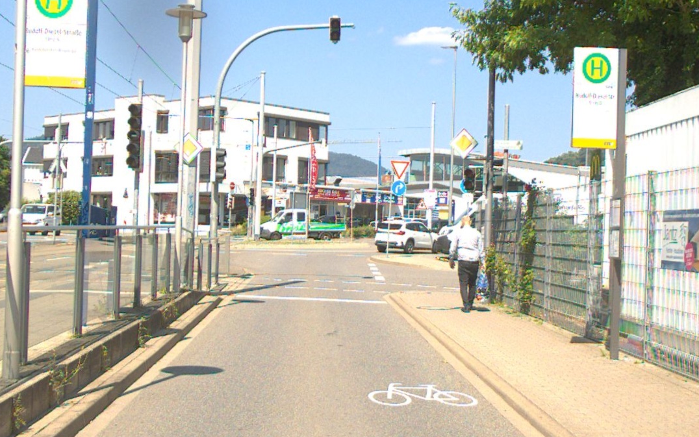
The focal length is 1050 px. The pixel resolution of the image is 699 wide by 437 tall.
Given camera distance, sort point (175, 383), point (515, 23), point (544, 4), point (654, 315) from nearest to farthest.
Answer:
point (175, 383), point (654, 315), point (544, 4), point (515, 23)

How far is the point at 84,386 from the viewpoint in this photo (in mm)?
9028

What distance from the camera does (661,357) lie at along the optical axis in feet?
39.0

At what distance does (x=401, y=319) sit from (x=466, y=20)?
5526 mm

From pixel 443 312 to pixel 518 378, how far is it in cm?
824

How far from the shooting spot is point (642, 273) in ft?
45.6

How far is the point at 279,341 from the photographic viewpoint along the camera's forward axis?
45.6 ft

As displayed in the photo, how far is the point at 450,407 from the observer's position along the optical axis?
29.6 feet

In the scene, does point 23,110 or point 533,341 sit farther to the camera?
point 533,341

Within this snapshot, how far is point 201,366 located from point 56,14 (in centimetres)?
392

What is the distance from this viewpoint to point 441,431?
792 cm

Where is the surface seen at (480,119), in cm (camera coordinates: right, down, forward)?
(259, -188, 2079)

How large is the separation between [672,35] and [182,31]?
8.11 meters

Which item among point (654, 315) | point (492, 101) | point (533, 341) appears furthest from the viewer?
point (492, 101)

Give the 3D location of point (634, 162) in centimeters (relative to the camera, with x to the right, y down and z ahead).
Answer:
(389, -73, 1436)

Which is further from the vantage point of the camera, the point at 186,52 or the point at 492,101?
the point at 492,101

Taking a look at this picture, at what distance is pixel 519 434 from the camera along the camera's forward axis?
25.7ft

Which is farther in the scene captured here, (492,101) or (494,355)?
(492,101)

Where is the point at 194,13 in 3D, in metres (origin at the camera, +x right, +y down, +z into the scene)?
(-2.54, -3.20, 17.18)

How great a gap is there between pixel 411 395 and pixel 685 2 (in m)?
9.39

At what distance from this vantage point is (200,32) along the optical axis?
2018 cm

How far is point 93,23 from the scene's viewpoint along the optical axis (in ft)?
37.0

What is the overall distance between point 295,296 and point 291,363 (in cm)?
1031
